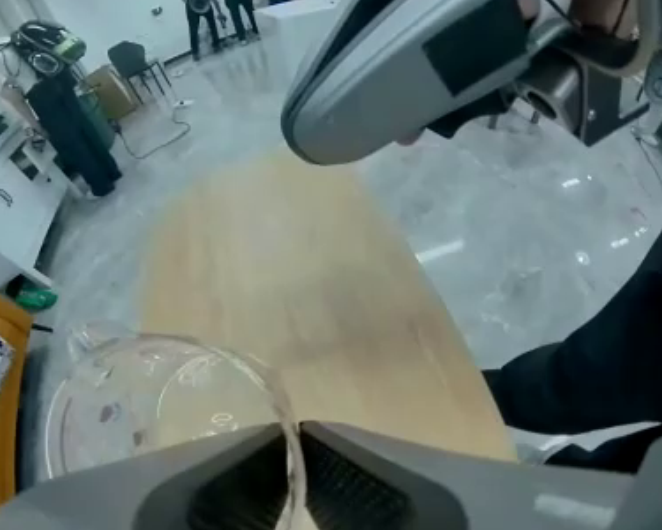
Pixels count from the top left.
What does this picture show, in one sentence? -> A gripper holds the rim of a clear container above a pale wooden surface, in a room with a shiny grey floor, while another piece of grey equipment reaches in from the top.
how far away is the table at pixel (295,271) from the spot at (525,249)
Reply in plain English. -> Just about 976 mm.
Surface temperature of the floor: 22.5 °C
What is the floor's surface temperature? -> 22.5 °C
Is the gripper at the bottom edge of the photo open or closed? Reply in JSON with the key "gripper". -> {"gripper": "closed"}
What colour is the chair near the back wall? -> The chair is dark, close to black.
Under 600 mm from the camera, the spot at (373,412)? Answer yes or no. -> yes
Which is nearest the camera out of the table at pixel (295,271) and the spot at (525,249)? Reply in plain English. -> The table at pixel (295,271).
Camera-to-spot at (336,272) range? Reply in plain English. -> It's 412 mm away.
